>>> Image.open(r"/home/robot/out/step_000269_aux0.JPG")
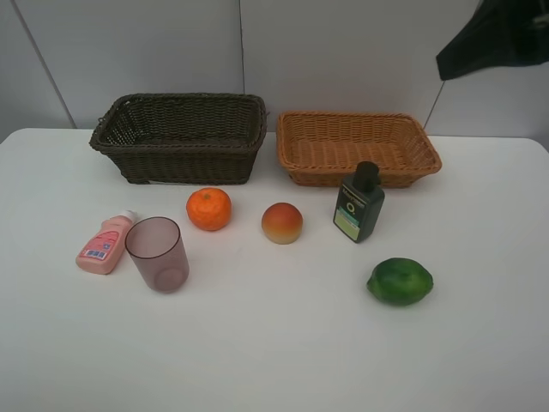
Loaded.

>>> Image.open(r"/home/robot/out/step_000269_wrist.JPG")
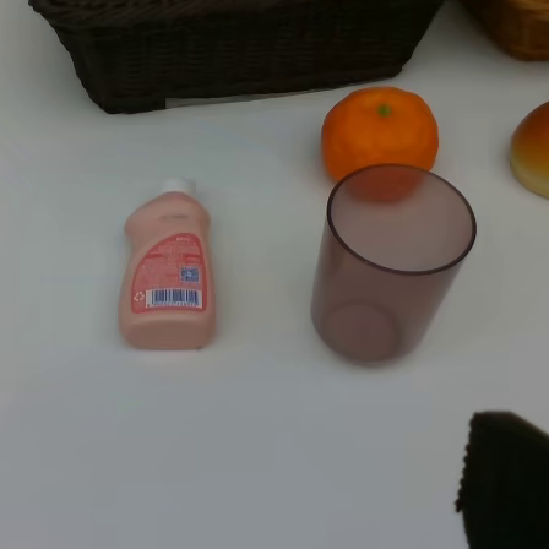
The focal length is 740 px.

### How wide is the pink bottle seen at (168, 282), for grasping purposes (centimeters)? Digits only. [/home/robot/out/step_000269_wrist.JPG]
4.8

